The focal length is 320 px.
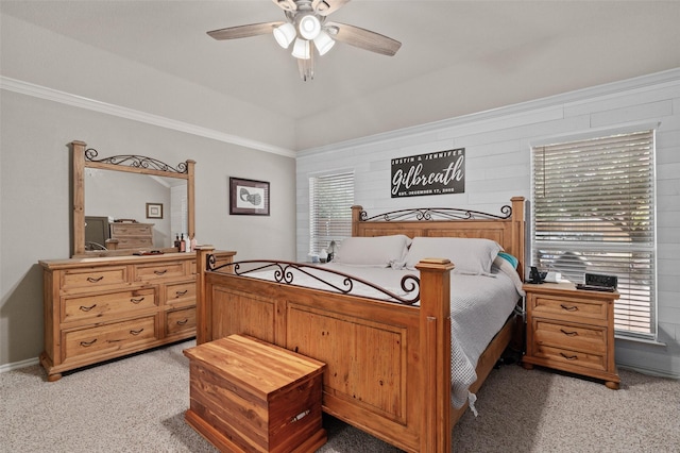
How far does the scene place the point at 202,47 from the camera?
2863 millimetres

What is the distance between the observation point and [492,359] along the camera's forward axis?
2.21 m

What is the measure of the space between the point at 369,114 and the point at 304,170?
1509mm

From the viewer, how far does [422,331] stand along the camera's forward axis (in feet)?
4.64

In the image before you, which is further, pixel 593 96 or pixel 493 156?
pixel 493 156

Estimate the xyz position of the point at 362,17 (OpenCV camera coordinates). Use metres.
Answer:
(0.17, -1.55, 2.41)

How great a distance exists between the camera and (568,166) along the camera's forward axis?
9.77ft

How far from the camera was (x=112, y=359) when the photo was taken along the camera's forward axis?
9.53ft

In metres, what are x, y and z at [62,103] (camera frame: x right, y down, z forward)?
(-2.47, -1.09, 2.89)

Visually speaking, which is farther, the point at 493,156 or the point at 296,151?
the point at 296,151

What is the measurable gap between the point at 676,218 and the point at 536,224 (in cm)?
95

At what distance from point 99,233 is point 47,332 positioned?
914mm

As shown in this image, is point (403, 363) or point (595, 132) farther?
point (595, 132)

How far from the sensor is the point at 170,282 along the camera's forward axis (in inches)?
128

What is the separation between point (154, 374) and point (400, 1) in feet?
11.1

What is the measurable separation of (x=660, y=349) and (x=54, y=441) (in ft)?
13.9

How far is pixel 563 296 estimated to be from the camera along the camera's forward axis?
2.56 metres

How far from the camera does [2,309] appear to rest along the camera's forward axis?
263 centimetres

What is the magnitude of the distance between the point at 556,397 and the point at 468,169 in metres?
2.20

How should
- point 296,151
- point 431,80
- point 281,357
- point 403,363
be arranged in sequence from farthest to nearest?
point 296,151 > point 431,80 > point 281,357 > point 403,363

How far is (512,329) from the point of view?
295 cm

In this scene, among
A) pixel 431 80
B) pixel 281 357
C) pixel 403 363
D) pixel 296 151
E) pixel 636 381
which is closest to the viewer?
pixel 403 363

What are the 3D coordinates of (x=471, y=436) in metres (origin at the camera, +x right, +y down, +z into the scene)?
(0.74, 1.18, 1.83)
